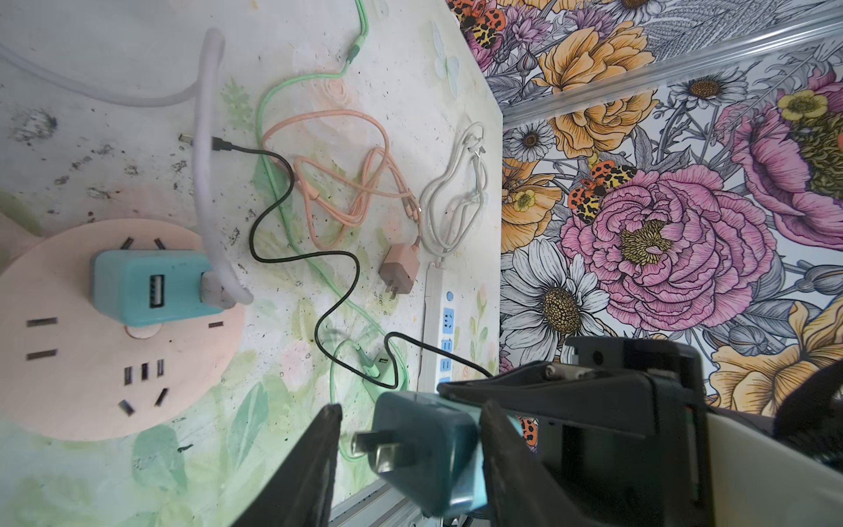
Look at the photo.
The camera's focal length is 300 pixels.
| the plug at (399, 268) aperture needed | 5 cm |
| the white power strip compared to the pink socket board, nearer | the pink socket board |
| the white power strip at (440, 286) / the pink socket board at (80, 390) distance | 35 cm |
